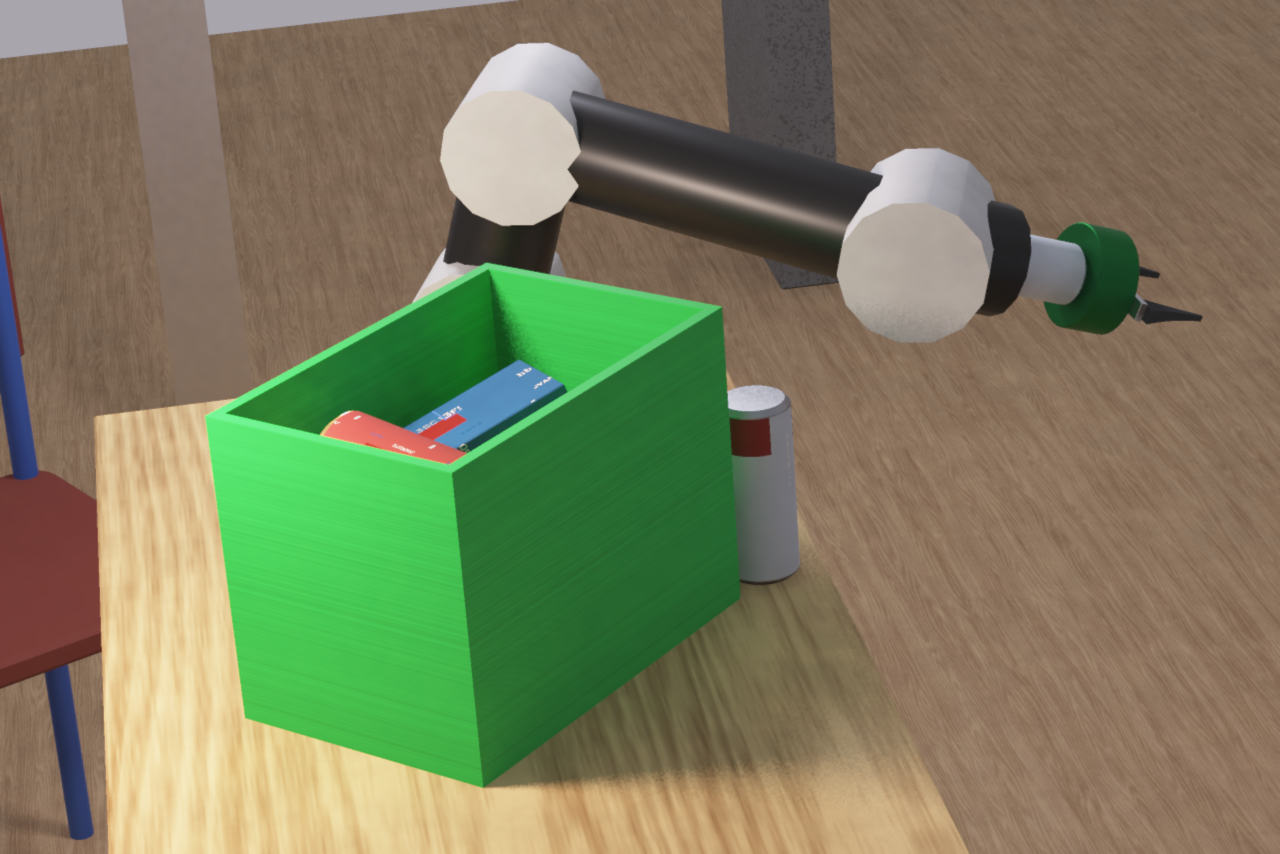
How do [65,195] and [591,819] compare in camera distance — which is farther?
[65,195]

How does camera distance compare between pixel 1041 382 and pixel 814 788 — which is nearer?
pixel 814 788

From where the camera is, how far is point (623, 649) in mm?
2224

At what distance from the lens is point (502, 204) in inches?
99.57

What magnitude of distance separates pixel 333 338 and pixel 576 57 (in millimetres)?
2717

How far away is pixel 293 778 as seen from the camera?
7.038ft

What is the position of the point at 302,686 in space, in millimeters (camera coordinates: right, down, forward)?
(-221, 170, 2180)

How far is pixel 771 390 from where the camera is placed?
7.654ft

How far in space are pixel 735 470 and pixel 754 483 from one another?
0.052 ft

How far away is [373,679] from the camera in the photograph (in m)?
2.138

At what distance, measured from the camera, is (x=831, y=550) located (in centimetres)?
444.2

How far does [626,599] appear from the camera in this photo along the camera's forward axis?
2216 mm

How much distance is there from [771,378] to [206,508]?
8.255 ft

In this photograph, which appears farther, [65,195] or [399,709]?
[65,195]

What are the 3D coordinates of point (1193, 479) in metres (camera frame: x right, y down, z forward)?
(0.758, 0.072, 4.568)

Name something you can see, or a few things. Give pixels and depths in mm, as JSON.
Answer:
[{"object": "can", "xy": [764, 484], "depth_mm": 2320}]

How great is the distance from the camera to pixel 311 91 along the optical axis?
6474mm

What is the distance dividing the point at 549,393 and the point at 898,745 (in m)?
0.326
